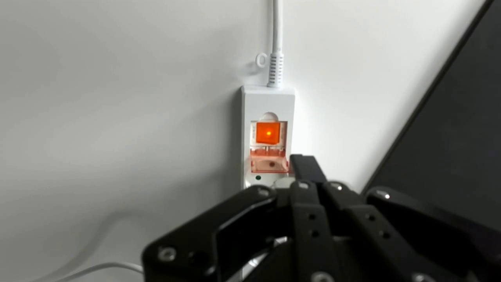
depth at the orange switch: 10.6 inches
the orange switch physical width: 0.9 inches
